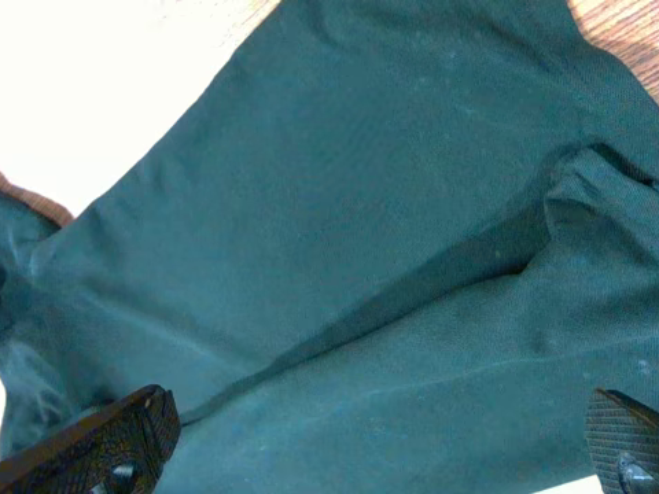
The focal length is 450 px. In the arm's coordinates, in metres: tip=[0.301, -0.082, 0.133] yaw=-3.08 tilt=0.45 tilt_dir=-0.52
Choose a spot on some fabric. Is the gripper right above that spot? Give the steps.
Fabric: at (420, 242)
Where the gripper would land: (488, 265)
Error right in the image ≈ -0.036 m
Error up in the image ≈ 0.009 m
Image right, in the arm's axes = (cos(yaw), sin(yaw)) = (cos(-3.08), sin(-3.08)) = (-0.998, -0.062)
Image up, in the arm's axes = (-sin(yaw), cos(yaw)) = (0.062, -0.998)
Move = error right · image right + error up · image up = -0.036 · (-0.998, -0.062) + 0.009 · (0.062, -0.998) = (0.036, -0.007) m
Target = tip + move = (0.301, -0.082) + (0.036, -0.007) = (0.337, -0.089) m
Distance to move = √(0.036² + (-0.007)²) = 0.037 m
Lined up (within 0.02 m)? 0.037 ≥ 0.02, so no
